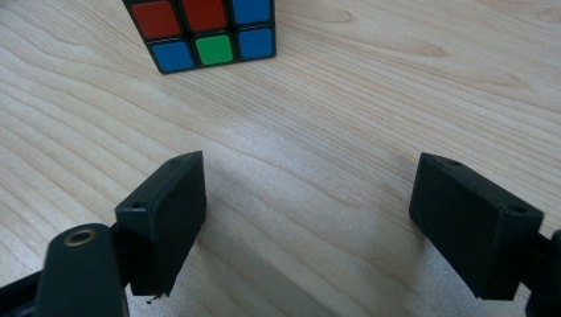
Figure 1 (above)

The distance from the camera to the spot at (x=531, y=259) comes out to 5.9 centimeters.
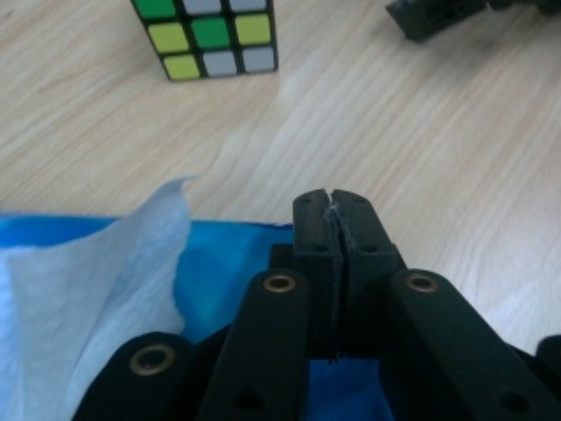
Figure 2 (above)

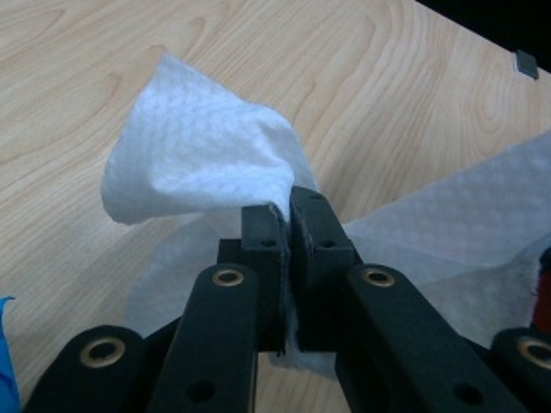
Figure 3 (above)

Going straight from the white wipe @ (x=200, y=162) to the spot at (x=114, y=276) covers 7.1 centimeters.
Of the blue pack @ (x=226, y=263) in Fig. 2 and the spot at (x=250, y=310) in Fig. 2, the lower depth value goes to the spot at (x=250, y=310) in Fig. 2.
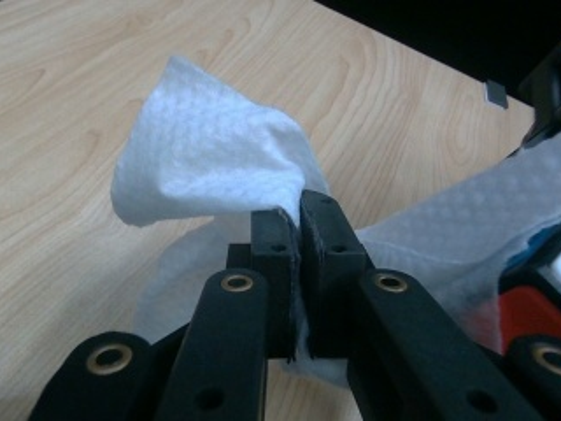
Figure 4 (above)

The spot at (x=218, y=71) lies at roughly 29.2 centimeters from the camera.
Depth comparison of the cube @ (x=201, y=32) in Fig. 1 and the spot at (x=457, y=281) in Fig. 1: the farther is the cube @ (x=201, y=32) in Fig. 1.
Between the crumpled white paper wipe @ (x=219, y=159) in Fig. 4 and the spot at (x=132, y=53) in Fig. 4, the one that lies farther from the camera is the spot at (x=132, y=53) in Fig. 4.
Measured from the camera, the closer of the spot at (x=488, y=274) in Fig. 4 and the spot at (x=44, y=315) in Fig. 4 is the spot at (x=488, y=274) in Fig. 4.
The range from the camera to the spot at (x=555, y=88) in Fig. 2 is 17.9 centimeters.
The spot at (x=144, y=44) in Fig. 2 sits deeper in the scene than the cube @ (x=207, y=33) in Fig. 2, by 3.7 centimeters.
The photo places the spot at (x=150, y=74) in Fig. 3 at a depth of 21.5 centimeters.
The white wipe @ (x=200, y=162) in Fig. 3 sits 10.5 centimeters from the camera.
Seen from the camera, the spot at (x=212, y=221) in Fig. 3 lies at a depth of 10.8 centimeters.
